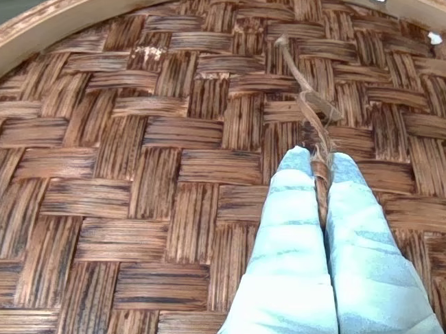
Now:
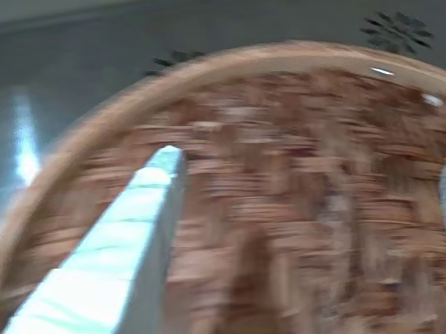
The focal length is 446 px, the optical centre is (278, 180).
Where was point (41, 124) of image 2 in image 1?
hidden
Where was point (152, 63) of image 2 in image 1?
hidden
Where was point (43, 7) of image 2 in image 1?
hidden
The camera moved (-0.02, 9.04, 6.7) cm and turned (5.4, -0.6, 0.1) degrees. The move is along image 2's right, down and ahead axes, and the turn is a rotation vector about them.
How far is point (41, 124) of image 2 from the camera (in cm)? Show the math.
Same point in image 1: hidden, so can't triangulate
Estimated depth ≈ 44.7 cm
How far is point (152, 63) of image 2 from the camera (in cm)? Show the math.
Same point in image 1: hidden, so can't triangulate
Estimated depth ≈ 48.7 cm
